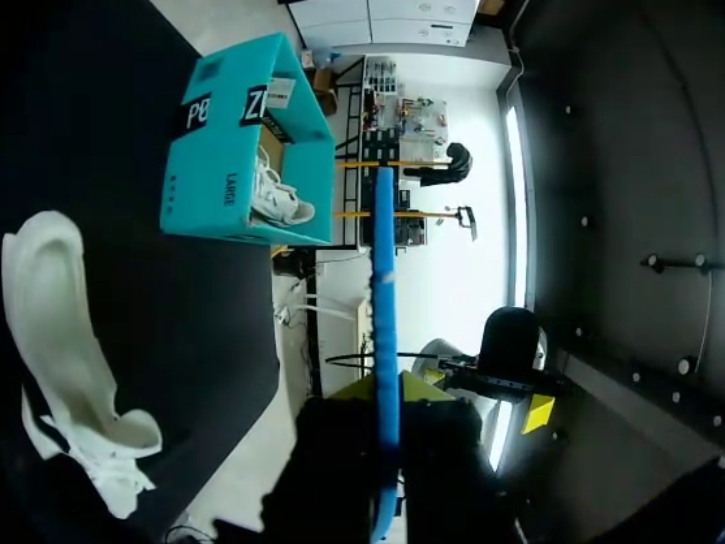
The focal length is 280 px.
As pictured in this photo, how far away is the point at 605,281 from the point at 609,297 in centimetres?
18.4

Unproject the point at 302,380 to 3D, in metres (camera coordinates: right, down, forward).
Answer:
(-0.725, 1.270, 3.007)

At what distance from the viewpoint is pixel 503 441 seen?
9.475 feet

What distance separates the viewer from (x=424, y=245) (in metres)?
3.098

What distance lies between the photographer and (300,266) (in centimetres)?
236.5

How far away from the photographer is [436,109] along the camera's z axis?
306.2cm

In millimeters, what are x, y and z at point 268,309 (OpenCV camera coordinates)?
(-237, 92, 661)

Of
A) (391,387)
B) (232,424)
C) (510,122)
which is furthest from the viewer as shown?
(510,122)

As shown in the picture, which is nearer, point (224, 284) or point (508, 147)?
point (224, 284)

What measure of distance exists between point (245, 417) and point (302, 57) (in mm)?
3173

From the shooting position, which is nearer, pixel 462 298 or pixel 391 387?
pixel 391 387

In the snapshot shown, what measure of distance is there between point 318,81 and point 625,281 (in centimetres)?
394.0

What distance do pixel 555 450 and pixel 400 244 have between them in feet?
11.651

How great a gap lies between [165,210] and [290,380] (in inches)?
105.62

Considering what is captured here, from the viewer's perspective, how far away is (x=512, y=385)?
0.803 ft

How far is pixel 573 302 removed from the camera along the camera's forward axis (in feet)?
8.846

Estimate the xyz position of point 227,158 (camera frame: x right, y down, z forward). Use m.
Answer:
(-0.161, -0.132, 0.274)

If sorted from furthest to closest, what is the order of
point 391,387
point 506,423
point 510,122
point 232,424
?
point 506,423, point 510,122, point 232,424, point 391,387

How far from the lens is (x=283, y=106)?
472 millimetres

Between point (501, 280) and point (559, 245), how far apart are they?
89.7 centimetres

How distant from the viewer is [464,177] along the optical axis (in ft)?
7.868

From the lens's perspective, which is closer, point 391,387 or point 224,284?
point 391,387

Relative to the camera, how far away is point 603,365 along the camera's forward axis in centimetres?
186.8
